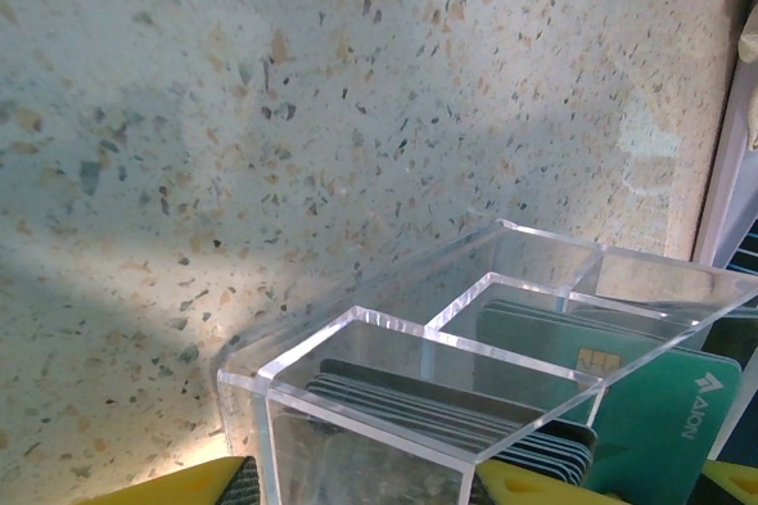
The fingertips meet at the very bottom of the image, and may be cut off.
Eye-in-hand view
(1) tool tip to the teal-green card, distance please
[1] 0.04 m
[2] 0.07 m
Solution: [2] 0.07 m
